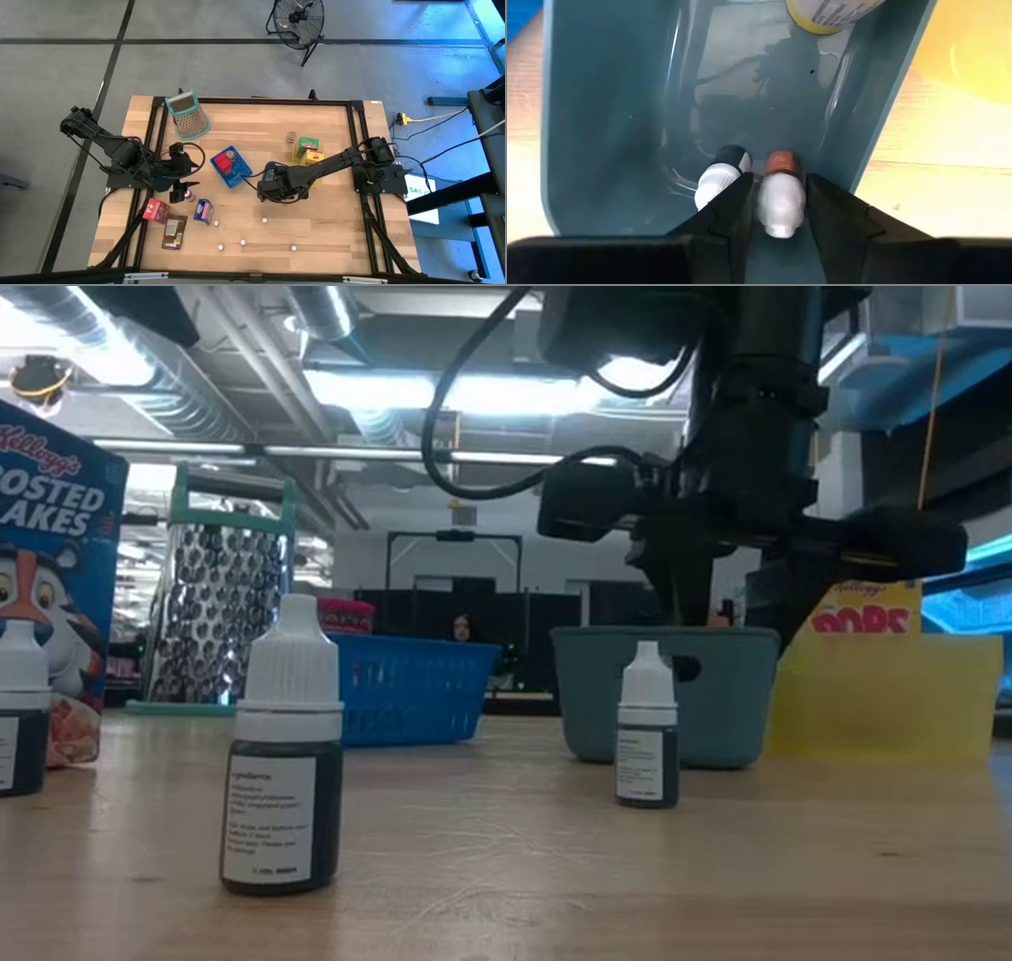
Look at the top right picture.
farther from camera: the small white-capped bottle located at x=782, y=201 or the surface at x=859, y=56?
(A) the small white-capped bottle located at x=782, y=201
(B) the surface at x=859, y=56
(B) the surface at x=859, y=56
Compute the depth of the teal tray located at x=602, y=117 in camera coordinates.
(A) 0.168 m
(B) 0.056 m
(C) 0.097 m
(C) 0.097 m
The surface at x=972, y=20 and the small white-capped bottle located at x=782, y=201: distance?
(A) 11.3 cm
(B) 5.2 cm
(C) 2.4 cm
(A) 11.3 cm
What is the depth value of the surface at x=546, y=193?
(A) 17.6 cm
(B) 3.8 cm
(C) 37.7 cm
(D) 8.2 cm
(D) 8.2 cm
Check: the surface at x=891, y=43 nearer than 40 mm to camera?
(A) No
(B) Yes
(A) No
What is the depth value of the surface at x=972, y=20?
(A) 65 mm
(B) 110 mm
(B) 110 mm
